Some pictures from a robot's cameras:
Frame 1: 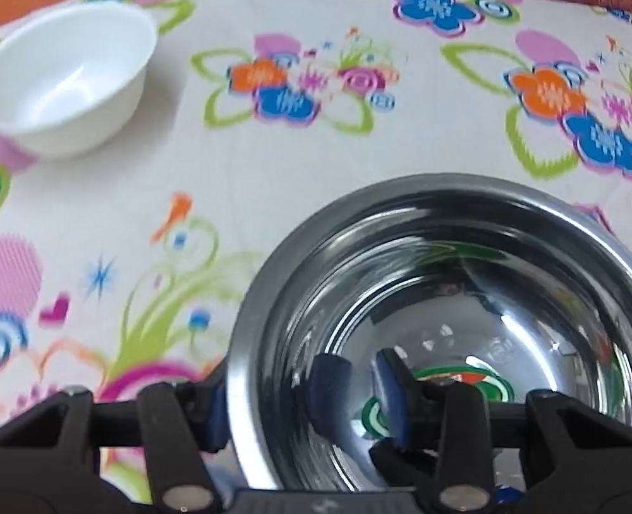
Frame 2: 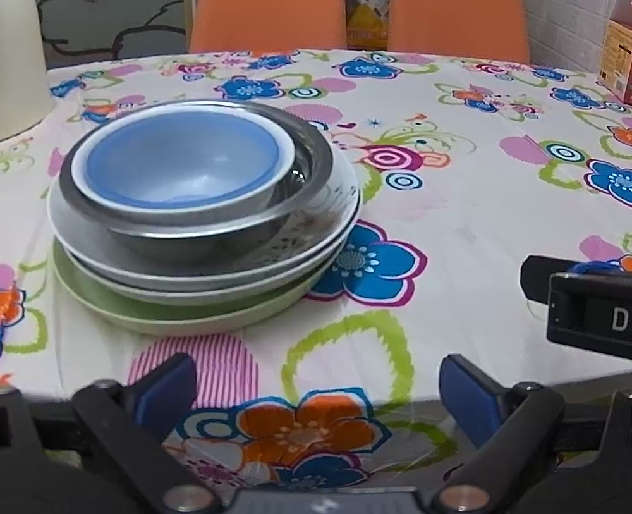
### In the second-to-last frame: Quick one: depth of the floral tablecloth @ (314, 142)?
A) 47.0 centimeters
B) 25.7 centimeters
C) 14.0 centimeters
B)

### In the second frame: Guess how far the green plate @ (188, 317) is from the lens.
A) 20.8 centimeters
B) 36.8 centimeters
A)

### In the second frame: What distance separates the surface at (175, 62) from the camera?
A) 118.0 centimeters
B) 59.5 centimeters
B)

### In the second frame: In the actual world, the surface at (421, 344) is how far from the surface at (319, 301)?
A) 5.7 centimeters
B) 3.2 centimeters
A)

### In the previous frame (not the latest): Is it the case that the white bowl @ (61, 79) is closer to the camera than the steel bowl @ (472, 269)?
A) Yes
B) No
B)

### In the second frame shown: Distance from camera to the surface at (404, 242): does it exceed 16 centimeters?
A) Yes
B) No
A)

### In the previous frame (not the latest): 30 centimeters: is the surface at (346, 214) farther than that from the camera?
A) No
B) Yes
A)

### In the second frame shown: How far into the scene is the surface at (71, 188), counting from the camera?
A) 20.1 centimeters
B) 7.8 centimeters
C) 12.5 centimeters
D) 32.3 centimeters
A)

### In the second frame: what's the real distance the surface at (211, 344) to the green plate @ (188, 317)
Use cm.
1.9 centimeters

